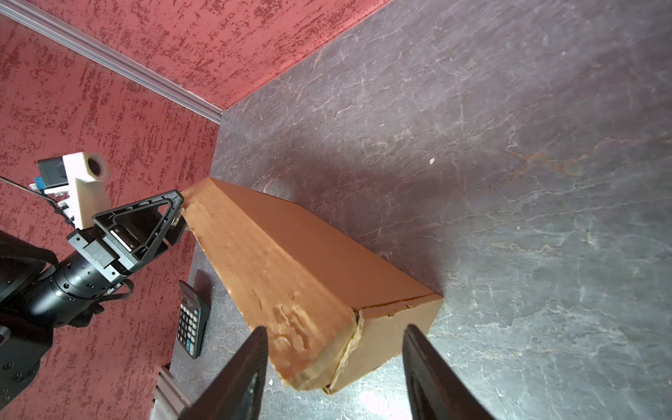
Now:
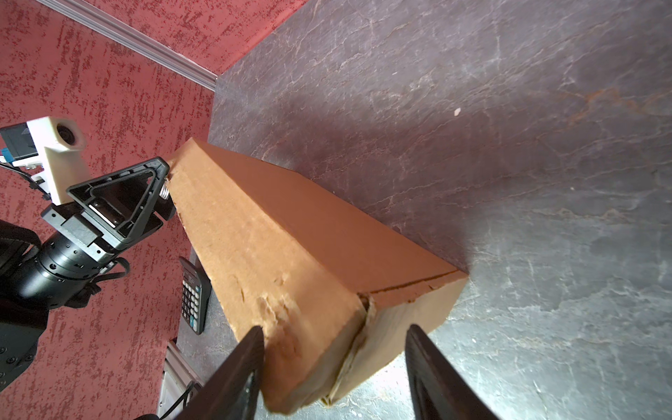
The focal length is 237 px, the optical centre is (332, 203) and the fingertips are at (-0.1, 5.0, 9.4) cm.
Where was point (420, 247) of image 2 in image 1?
[404, 273]
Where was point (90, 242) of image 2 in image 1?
[107, 264]
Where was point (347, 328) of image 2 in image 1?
[344, 331]
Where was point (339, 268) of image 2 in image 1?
[338, 289]
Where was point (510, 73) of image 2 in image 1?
[471, 134]
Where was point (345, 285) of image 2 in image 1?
[343, 301]
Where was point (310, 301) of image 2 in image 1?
[316, 311]
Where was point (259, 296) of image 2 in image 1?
[275, 306]
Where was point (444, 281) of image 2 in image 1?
[420, 301]
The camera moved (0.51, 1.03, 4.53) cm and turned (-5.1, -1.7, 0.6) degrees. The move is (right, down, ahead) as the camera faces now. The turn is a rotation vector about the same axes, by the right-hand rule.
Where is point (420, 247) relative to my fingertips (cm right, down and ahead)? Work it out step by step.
In image 1: (404, 273)
Lens distortion: small
With the camera's turn undone = (404, 273) rotated by (5.1, 1.7, -0.6) degrees = (411, 250)
Parallax in x = 411 − 420 = -9 px, too small to triangulate
Depth ≈ 24.0 cm
Right of the camera ≈ 9.0 cm
Down from the camera ≈ 4.1 cm
Offset = (right, down, depth) − fingertips = (9.0, 4.1, 24.0) − (-0.1, 5.0, 9.4) = (9.1, -0.9, 14.6) cm
Would the fingertips close on that exact spot? no
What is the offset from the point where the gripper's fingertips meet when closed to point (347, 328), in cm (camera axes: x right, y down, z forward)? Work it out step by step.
In image 1: (344, 331)
Lens distortion: small, but non-square pixels can throw off triangulation
Depth ≈ 8.7 cm
Right of the camera ≈ 0.6 cm
Down from the camera ≈ 4.3 cm
Offset = (right, down, depth) − fingertips = (0.6, 4.3, 8.7) − (-0.1, 5.0, 9.4) = (0.7, -0.7, -0.7) cm
Would the fingertips close on that exact spot? yes
